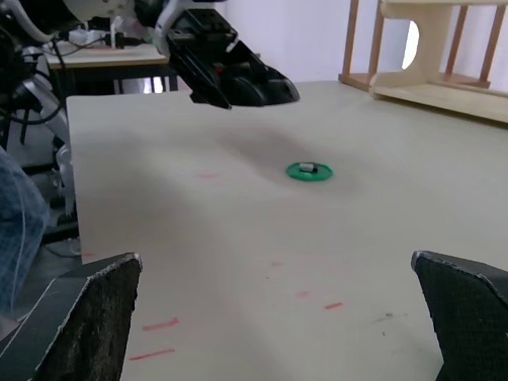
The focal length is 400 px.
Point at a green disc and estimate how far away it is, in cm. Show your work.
Pixel: (308, 172)
Opposite edges: (287, 172), (332, 172)
Size in the image = 332 − 287 = 45 px
Actual size ≈ 4.7 cm
Depth = focal length × actual size / size in the image = 400 × 4.7 / 45 = 41.8 cm
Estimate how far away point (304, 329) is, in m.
0.218
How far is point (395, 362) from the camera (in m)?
0.196
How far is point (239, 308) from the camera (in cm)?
23.3
